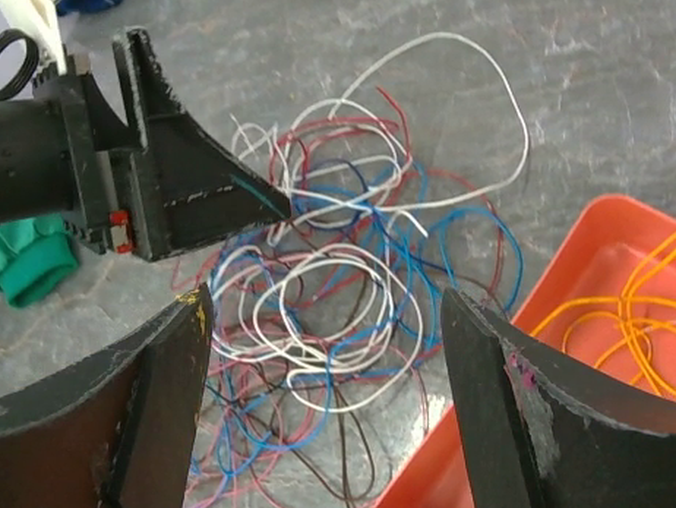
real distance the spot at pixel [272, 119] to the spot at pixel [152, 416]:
422 mm
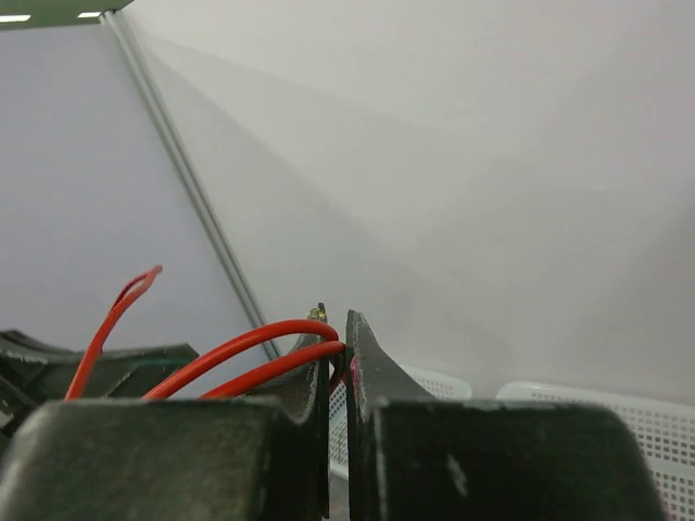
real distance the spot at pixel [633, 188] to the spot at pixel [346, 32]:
465 mm
